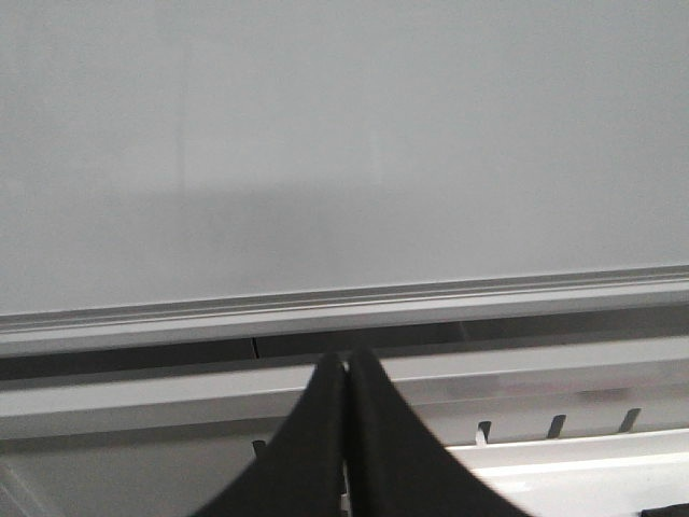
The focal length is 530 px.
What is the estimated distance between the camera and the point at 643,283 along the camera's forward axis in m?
0.228

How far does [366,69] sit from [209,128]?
2.27 inches

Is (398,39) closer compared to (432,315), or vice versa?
(398,39)

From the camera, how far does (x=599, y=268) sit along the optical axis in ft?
0.740

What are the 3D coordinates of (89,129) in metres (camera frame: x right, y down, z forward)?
(-0.088, -0.040, 0.181)

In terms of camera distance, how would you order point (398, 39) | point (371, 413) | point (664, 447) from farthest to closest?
point (664, 447) > point (398, 39) > point (371, 413)

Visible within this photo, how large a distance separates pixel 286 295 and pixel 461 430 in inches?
5.58

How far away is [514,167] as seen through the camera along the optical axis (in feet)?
0.651

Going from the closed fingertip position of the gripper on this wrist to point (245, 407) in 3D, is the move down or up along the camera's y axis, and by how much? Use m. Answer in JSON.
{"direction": "down", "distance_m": 0.051}

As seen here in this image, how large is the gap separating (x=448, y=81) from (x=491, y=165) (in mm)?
36

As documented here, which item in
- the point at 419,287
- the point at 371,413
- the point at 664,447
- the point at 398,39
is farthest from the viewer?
the point at 664,447

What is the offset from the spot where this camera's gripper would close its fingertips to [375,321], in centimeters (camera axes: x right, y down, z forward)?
(1.1, 0.2, 12.1)

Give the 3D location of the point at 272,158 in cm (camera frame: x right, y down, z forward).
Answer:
(-2.8, -3.2, 19.1)

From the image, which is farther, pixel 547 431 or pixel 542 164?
pixel 547 431

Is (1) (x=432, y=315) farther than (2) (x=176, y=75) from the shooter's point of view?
Yes

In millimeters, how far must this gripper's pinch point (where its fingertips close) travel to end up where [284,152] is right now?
100

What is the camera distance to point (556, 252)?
222 millimetres

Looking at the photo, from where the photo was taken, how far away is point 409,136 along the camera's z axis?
0.189 meters

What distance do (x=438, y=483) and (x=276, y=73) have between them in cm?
14.4

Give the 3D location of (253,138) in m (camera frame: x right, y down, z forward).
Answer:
(-0.034, -0.038, 0.186)

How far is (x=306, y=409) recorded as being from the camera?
0.087 metres

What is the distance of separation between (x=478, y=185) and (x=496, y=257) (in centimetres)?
3.7

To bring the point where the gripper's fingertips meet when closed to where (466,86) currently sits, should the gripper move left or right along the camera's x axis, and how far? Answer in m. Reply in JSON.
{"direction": "right", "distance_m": 0.040}

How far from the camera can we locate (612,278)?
226mm

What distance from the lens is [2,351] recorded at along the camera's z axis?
236 millimetres

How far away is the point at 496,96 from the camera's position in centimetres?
18.5

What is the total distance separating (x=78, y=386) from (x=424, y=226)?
0.182m
